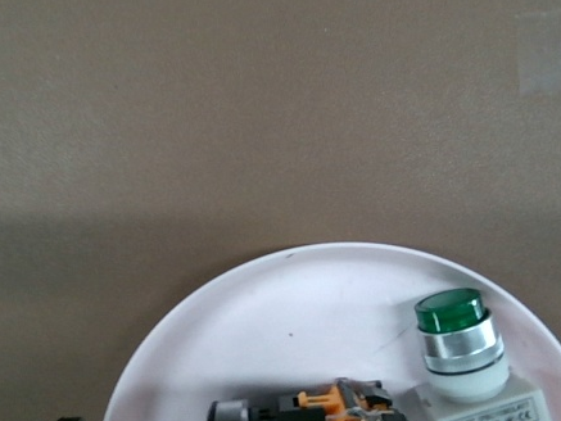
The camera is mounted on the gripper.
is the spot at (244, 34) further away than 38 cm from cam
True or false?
False.

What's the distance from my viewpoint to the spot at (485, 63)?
18.8 cm.

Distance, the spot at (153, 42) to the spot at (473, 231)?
14.0 cm.

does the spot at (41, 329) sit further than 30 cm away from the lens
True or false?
False.

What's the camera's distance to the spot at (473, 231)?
19.0 cm.

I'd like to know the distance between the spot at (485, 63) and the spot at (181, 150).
11.8 cm.

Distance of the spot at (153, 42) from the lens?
19.0 cm.

